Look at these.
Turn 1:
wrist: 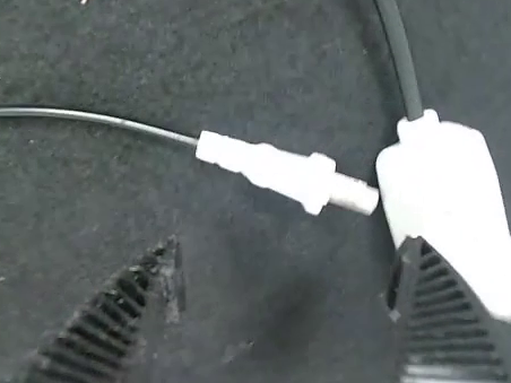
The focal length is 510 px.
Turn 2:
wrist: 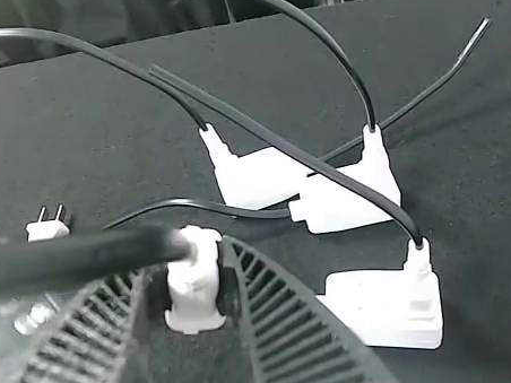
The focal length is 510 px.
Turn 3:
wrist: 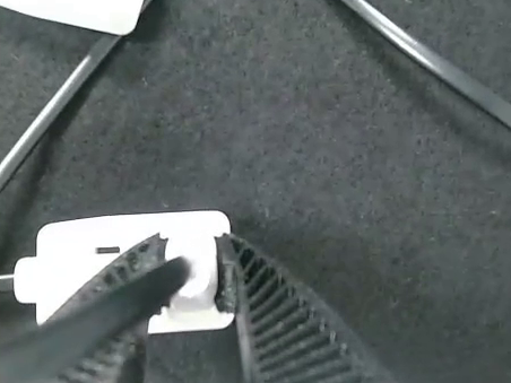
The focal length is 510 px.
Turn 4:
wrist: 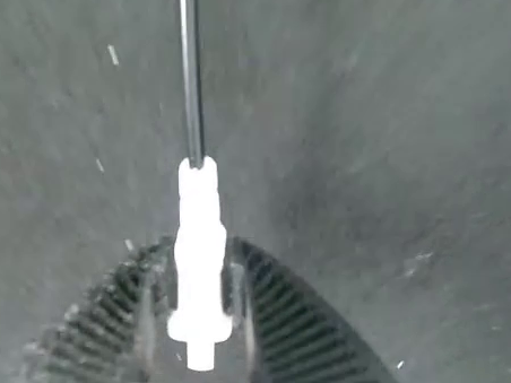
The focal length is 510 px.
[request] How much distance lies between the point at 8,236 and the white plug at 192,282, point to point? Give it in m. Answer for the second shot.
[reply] Measured point to point, the point at 8,236 and the white plug at 192,282 are 0.255 meters apart.
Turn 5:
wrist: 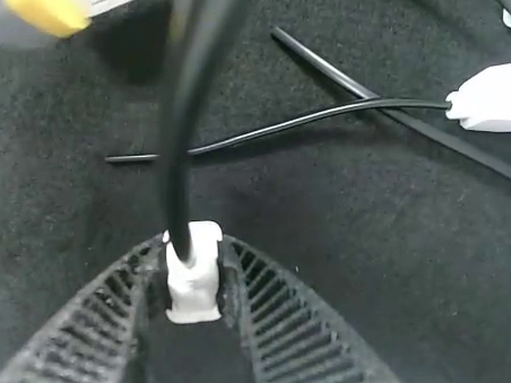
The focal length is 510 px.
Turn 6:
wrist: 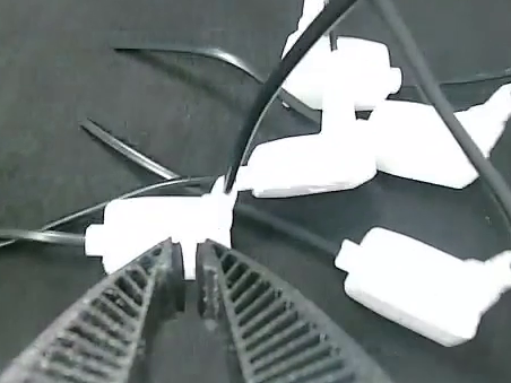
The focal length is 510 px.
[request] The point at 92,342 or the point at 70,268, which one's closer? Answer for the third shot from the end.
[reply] Between the point at 70,268 and the point at 92,342, the lens is nearest to the point at 92,342.
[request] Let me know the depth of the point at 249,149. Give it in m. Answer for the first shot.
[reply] Relative to the camera, the point at 249,149 sits at a depth of 0.149 meters.
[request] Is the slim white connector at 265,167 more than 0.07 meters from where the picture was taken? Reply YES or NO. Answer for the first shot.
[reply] YES
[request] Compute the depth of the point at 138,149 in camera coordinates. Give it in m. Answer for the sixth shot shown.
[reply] As far as I can tell, the point at 138,149 is 0.228 meters from the camera.
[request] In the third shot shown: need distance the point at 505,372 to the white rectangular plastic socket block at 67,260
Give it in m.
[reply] The real-world distance between the point at 505,372 and the white rectangular plastic socket block at 67,260 is approximately 0.118 meters.
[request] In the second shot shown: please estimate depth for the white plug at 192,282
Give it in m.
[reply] Measured from the camera, the white plug at 192,282 is 0.117 meters away.
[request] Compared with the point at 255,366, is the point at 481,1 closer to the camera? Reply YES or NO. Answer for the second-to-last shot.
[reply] NO
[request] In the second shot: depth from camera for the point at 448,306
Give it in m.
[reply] The point at 448,306 is at a depth of 0.237 meters.
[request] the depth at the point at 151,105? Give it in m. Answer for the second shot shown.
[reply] The point at 151,105 lies at roughly 0.380 meters from the camera.
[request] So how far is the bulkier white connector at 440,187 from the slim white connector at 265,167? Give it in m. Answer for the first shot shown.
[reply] The slim white connector at 265,167 lies at a distance from the bulkier white connector at 440,187 of about 0.050 meters.
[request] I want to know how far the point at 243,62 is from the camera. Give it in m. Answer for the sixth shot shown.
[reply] Looking through the camera, the point at 243,62 is about 0.247 meters away.
